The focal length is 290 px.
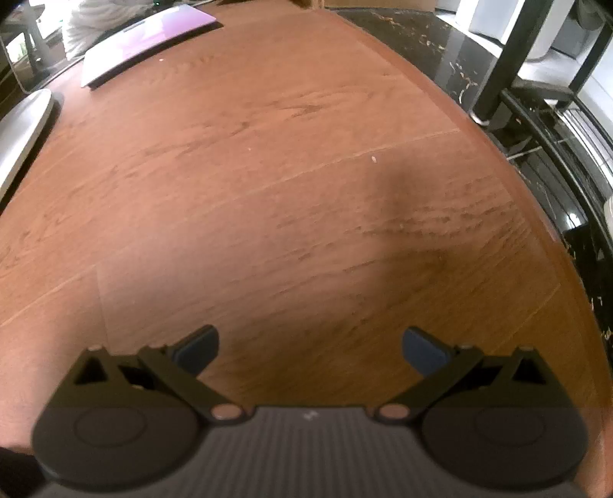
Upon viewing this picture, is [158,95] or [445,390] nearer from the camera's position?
[445,390]

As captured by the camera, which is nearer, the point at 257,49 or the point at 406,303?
the point at 406,303

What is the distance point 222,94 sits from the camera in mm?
264

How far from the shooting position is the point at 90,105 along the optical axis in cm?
28.0

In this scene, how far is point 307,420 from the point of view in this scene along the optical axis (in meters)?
0.057

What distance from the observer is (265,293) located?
0.184 m

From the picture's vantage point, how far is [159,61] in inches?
12.19

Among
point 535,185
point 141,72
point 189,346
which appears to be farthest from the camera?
point 141,72

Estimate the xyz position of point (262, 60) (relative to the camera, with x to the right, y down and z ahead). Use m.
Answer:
(-0.060, -0.251, 0.292)

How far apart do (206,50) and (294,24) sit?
5.91 inches

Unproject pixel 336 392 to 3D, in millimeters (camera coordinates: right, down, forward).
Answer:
(17, 82, 161)

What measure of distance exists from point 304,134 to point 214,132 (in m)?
0.086

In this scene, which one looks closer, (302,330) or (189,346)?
(189,346)

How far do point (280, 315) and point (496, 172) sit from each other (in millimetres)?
248

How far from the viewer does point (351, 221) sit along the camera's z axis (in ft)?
0.671

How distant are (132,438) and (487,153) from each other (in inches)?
13.24

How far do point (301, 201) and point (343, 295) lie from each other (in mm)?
77

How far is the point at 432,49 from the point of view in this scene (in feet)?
1.086

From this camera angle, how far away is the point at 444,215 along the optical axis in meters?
0.209

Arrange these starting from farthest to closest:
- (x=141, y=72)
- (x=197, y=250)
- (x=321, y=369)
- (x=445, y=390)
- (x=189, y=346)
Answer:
(x=141, y=72), (x=197, y=250), (x=321, y=369), (x=189, y=346), (x=445, y=390)

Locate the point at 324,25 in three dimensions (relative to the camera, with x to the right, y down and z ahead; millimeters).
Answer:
(25, -380, 344)

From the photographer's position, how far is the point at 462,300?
0.601 feet

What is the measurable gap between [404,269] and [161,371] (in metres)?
0.165
